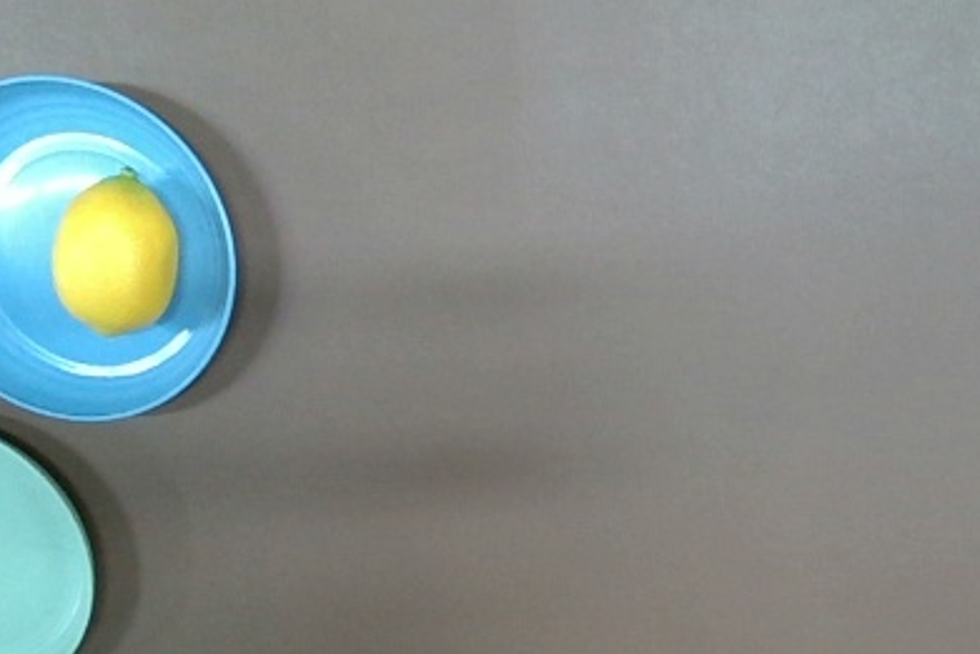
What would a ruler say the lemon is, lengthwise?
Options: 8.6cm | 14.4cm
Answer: 8.6cm
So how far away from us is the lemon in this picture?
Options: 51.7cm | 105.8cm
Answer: 51.7cm
